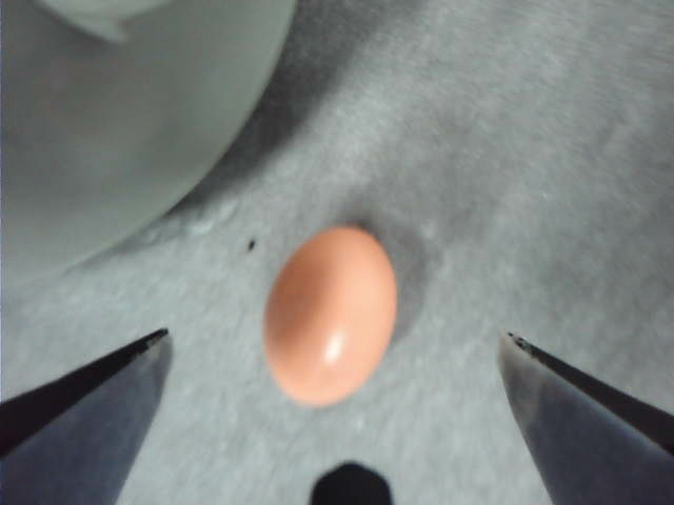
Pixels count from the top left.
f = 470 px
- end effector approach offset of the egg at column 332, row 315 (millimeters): 14
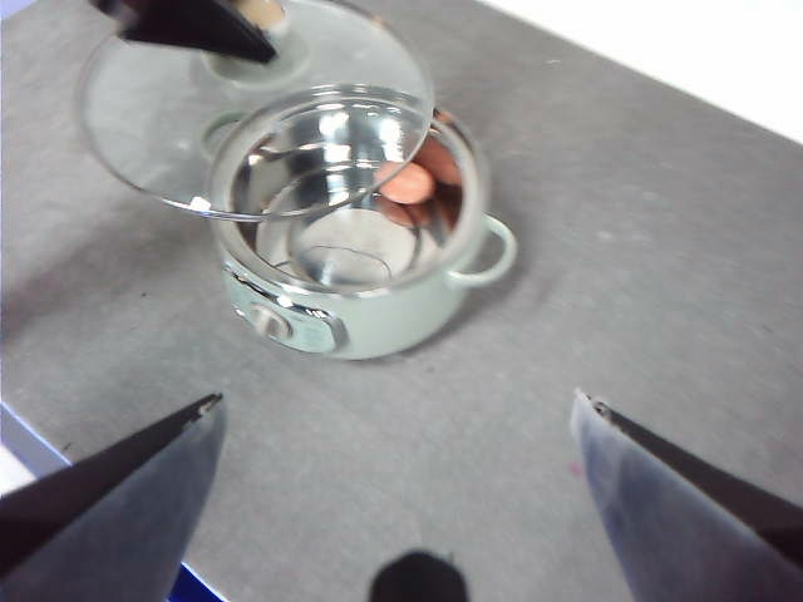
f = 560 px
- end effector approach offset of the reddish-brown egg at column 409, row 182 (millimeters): 445
